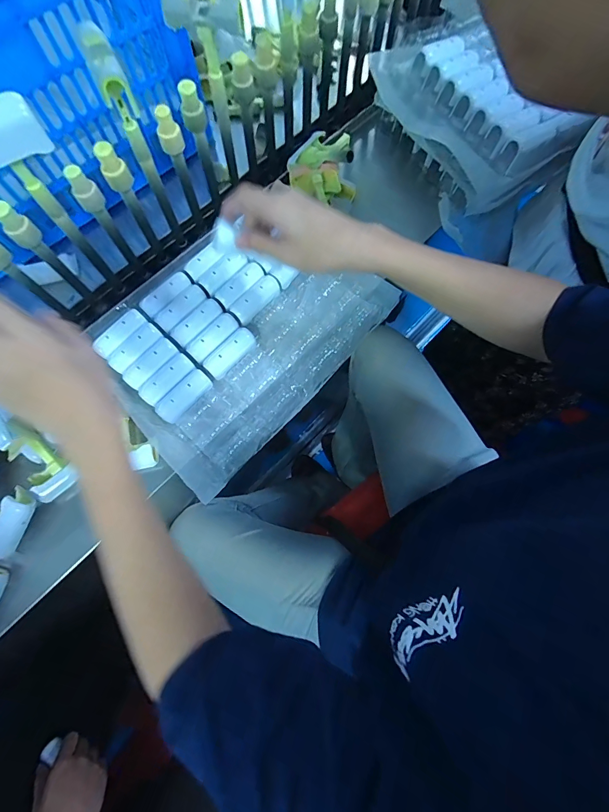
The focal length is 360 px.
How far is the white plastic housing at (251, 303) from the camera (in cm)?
50.1
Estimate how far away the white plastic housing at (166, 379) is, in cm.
46.5
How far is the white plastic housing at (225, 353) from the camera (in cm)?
48.1
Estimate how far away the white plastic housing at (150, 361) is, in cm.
47.0
